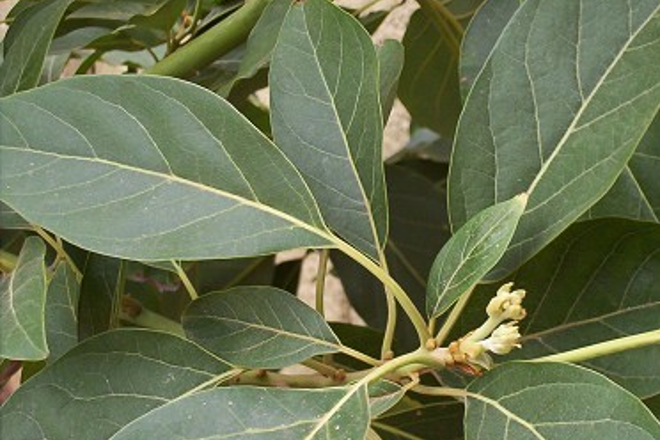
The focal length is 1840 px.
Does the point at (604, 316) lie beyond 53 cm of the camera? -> Yes
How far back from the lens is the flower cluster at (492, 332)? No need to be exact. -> The z-distance from the camera to the flower cluster at (492, 332) is 69 cm.
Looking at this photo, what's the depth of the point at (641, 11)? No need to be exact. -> Seen from the camera, the point at (641, 11) lies at a depth of 69 cm.
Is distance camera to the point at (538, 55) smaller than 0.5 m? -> No
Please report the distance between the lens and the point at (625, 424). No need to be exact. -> The camera is separated from the point at (625, 424) by 63 cm.
